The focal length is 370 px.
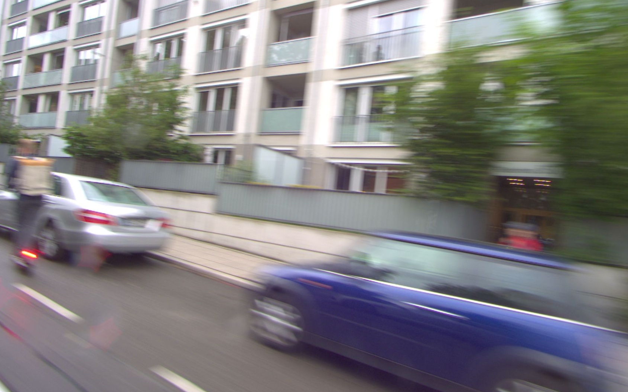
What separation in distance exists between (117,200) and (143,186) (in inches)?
207

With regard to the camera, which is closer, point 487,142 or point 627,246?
point 627,246

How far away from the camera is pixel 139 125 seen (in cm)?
1266

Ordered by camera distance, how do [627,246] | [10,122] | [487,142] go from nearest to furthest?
1. [627,246]
2. [487,142]
3. [10,122]

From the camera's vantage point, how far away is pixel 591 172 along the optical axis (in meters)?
6.38

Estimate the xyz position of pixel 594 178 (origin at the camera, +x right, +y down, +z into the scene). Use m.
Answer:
(5.24, -0.32, 6.90)

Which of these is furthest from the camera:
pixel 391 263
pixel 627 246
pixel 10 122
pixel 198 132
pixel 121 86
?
pixel 10 122

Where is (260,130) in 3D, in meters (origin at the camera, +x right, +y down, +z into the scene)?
(-2.25, -2.69, 15.61)

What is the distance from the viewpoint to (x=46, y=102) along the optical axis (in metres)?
25.2

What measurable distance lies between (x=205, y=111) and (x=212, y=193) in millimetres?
7954

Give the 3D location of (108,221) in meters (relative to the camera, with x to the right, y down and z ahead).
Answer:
(-3.41, 0.42, 6.05)

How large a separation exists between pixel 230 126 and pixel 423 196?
438 inches

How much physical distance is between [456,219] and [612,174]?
100 inches

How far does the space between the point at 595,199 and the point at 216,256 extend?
7.49 metres

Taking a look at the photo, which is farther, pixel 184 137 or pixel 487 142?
pixel 184 137

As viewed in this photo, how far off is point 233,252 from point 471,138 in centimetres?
608

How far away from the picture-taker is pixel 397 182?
695 inches

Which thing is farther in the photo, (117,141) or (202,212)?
(117,141)

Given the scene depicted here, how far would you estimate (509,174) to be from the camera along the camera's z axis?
10305mm

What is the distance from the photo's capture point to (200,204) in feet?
34.7

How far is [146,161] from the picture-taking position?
12.1 m

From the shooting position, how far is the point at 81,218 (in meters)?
5.96

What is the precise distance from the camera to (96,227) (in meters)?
5.91
